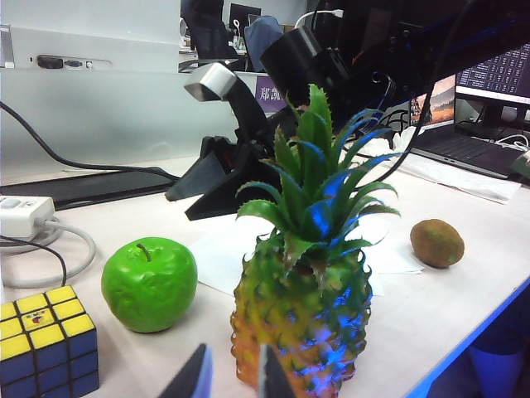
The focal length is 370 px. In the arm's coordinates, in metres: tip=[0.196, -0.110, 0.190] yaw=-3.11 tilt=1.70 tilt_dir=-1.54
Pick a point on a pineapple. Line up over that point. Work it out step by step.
Pineapple: pixel (302, 293)
Going straight down, the gripper lands: below the picture
Gap right in the picture ≈ 0.032 m
Gap up in the picture ≈ 0.125 m
Picture right, in the arm's axes = (cos(yaw), sin(yaw)) = (cos(-3.11), sin(-3.11)) = (-1.000, -0.032)
Picture up, in the arm's axes = (-sin(yaw), cos(yaw)) = (0.032, -1.000)
Move = gap right × picture right + gap up × picture up = 0.032 × (-1.000, -0.032) + 0.125 × (0.032, -1.000) = (-0.028, -0.126) m
Goal = tip + move = (0.196, -0.110) + (-0.028, -0.126) = (0.168, -0.236) m
Distance to move = √((-0.028)² + (-0.126)²) = 0.129 m
Already lined up (within 0.02 m)? 0.129 ≥ 0.02, so no
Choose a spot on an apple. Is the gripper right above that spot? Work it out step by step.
Apple: pixel (150, 277)
Going straight down, the gripper lands: below the picture
Gap right in the picture ≈ -0.085 m
Gap up in the picture ≈ 0.187 m
Picture right, in the arm's axes = (cos(yaw), sin(yaw)) = (cos(-3.11), sin(-3.11)) = (-1.000, -0.032)
Picture up, in the arm's axes = (-sin(yaw), cos(yaw)) = (0.032, -1.000)
Move = gap right × picture right + gap up × picture up = -0.085 × (-1.000, -0.032) + 0.187 × (0.032, -1.000) = (0.091, -0.184) m
Goal = tip + move = (0.196, -0.110) + (0.091, -0.184) = (0.287, -0.294) m
Distance to move = √(0.091² + (-0.184)²) = 0.205 m
Lined up (within 0.02 m)? 0.205 ≥ 0.02, so no
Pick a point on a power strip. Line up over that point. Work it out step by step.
Power strip: pixel (21, 211)
Going straight down, the gripper lands: below the picture
Gap right in the picture ≈ -0.261 m
Gap up in the picture ≈ 0.303 m
Picture right, in the arm's axes = (cos(yaw), sin(yaw)) = (cos(-3.11), sin(-3.11)) = (-1.000, -0.032)
Picture up, in the arm's axes = (-sin(yaw), cos(yaw)) = (0.032, -1.000)
Move = gap right × picture right + gap up × picture up = -0.261 × (-1.000, -0.032) + 0.303 × (0.032, -1.000) = (0.271, -0.295) m
Goal = tip + move = (0.196, -0.110) + (0.271, -0.295) = (0.467, -0.405) m
Distance to move = √(0.271² + (-0.295)²) = 0.401 m
Already lined up (within 0.02 m)? 0.401 ≥ 0.02, so no
